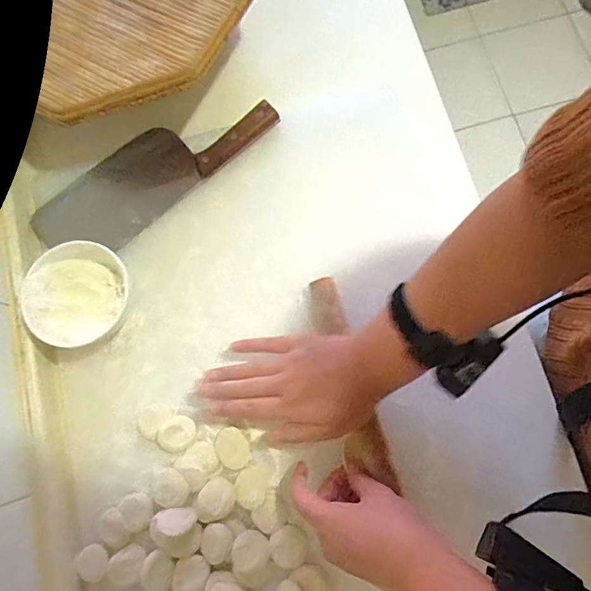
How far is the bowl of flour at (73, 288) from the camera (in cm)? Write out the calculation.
Opposite edges: (17, 296), (128, 296)
Physical size: about 12.3 cm
Apparent size = 128 - 17 = 111 px
Focal length: about 460 px
Distance from the camera = focal length * physical size / apparent size = 460 * 12.3 / 111 = 51.0 cm
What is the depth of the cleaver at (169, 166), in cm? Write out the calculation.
Opposite edges: (31, 225), (278, 114)
Physical size: about 32.9 cm
Apparent size = sqrt((278 - 31)^2 + (225 - 114)^2) = 271 px
Distance from the camera = focal length * physical size / apparent size = 460 * 32.9 / 271 = 55.8 cm
